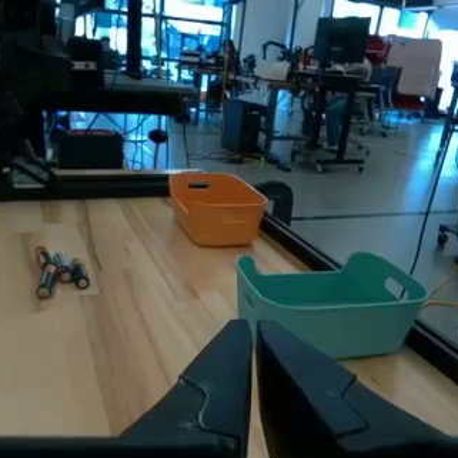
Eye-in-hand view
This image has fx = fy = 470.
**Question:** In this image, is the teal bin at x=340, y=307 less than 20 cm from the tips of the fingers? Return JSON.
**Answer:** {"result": false}

